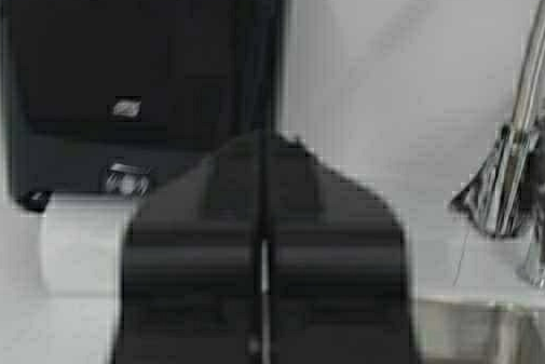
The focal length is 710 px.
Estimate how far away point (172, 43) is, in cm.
71.4
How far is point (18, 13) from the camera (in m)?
0.709
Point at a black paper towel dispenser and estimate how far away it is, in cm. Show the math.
Position in the image: (139, 10)
Edge pixels: (0, 53), (281, 53)
Size in pixels = 281 - 0 = 281 px
Physical size ≈ 28.9 cm
Depth = focal length · physical size / size in pixels = 710 · 28.9 / 281 = 73.0 cm
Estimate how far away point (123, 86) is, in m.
0.730
